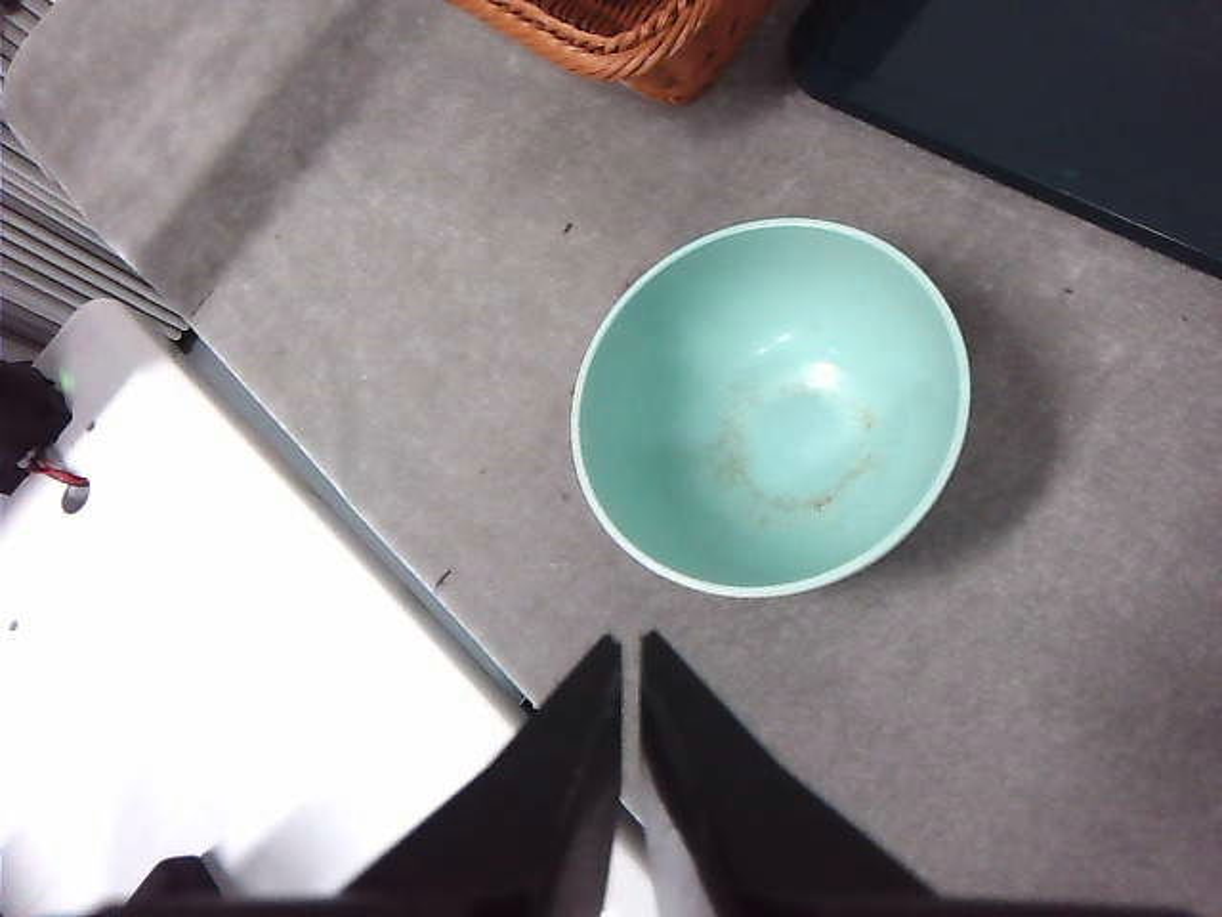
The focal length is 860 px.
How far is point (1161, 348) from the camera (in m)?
0.271
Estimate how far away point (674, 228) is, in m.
0.355
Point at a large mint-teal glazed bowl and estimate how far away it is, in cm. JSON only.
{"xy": [774, 390], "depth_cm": 31.2}
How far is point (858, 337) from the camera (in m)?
0.290
